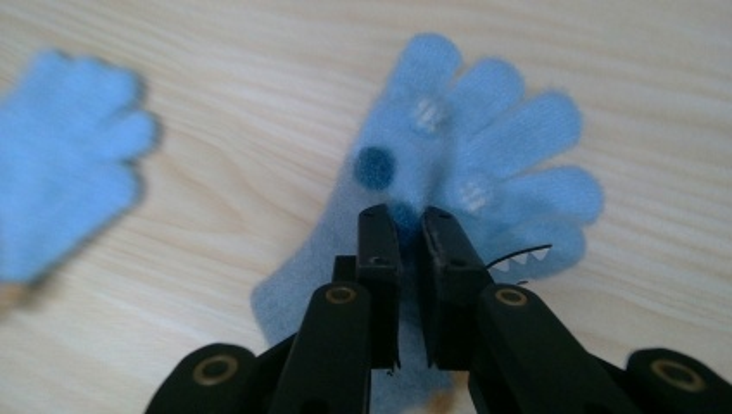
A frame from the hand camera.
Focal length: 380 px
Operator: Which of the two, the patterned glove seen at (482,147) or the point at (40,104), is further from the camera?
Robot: point at (40,104)
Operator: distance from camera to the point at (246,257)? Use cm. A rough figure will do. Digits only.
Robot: 16
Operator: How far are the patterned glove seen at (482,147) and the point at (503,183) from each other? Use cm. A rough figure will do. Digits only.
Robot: 1
